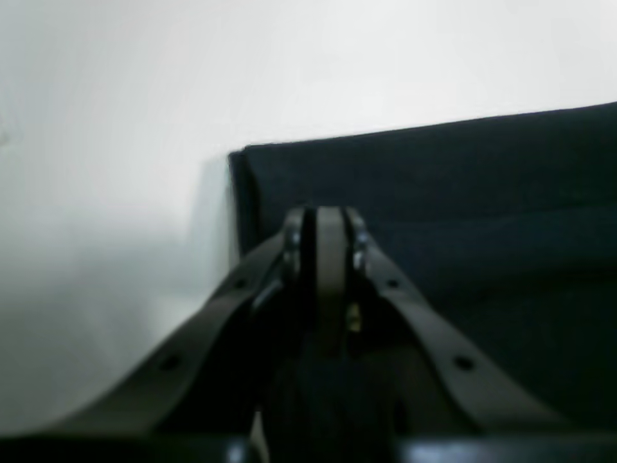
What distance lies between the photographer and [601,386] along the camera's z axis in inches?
6.28

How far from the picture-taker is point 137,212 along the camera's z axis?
7.83 inches

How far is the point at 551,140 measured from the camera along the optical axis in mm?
176

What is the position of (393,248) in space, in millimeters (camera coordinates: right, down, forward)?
(42, 8, 171)

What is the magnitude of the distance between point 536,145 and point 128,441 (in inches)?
8.06

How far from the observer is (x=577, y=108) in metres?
0.185

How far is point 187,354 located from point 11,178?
0.701 feet

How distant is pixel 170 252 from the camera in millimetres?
195

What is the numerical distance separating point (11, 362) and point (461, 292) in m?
0.243

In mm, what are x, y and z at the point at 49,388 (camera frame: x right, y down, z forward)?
(-140, 85, 191)

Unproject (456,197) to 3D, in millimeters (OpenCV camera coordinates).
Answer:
(75, -17, 175)

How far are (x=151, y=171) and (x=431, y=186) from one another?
154 millimetres

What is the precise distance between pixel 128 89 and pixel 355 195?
14.8 cm

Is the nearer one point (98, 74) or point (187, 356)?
point (187, 356)

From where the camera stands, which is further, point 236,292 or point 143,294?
point 143,294

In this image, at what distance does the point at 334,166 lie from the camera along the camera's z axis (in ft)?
0.589

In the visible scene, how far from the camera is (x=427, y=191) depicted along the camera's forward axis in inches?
6.91

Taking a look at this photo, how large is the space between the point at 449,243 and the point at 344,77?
0.109 metres

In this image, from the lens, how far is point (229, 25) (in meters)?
0.208

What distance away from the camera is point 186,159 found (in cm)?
20.0

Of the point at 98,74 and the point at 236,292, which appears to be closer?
the point at 236,292
